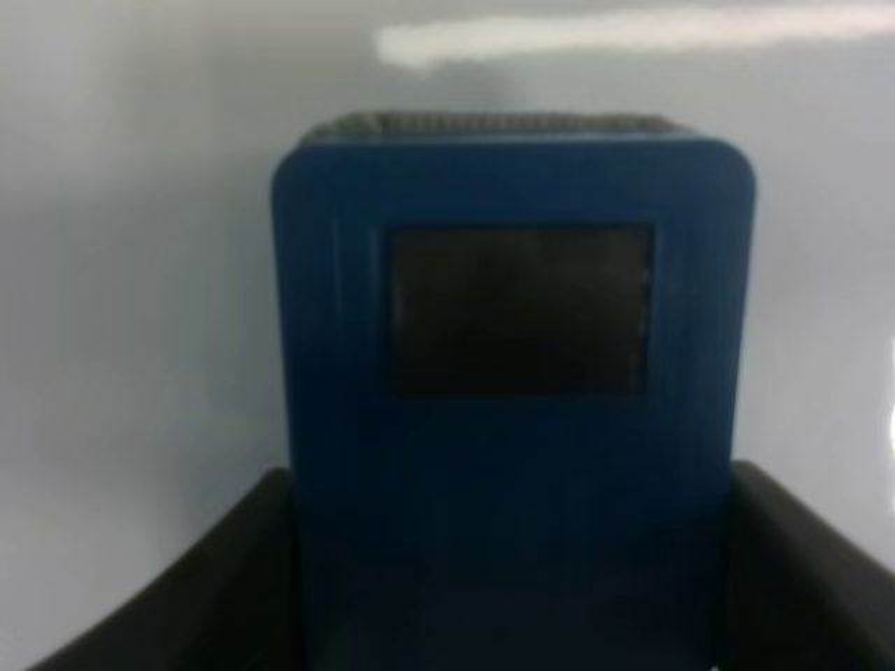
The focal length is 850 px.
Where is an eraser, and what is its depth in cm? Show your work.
Pixel: (511, 308)
Endpoints: (287, 391), (736, 391)
Span in the image = 736 - 287 = 449 px
True span ≈ 5.0 cm
Depth = focal length * true span / span in the image = 850 * 5.0 / 449 = 9.5 cm
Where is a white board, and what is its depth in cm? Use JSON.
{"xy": [141, 278], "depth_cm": 12.8}
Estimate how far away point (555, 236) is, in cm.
9.0
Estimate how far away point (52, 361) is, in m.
0.13
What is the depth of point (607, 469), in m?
0.10
